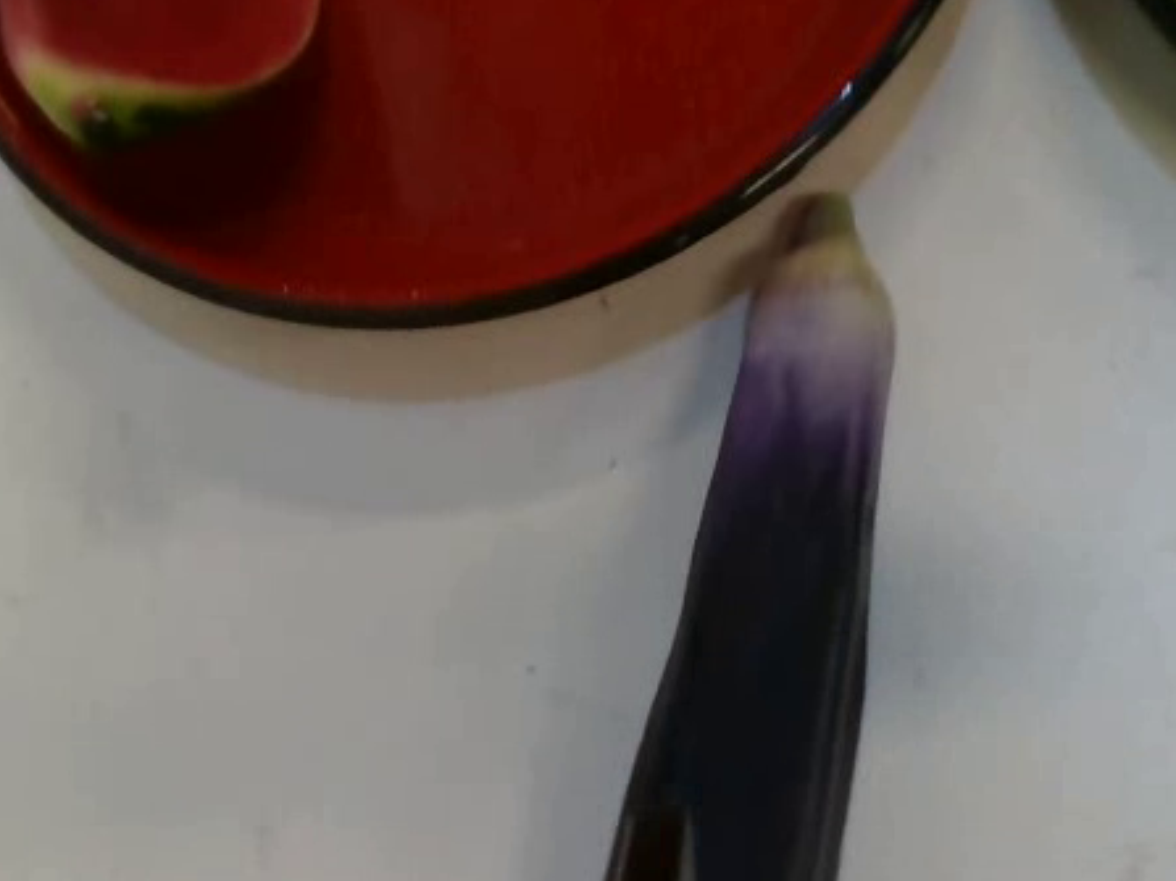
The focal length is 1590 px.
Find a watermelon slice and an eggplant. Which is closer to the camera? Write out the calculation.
Watermelon slice: at (153, 32), depth ≈ 32.0 cm
Eggplant: at (785, 706), depth ≈ 28.8 cm
Compare the depths: 28.8 < 32.0
Closer: eggplant
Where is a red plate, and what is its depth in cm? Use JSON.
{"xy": [564, 180], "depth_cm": 35.0}
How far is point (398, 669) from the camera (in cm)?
34.4
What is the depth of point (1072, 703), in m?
0.314
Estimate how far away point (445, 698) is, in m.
0.341
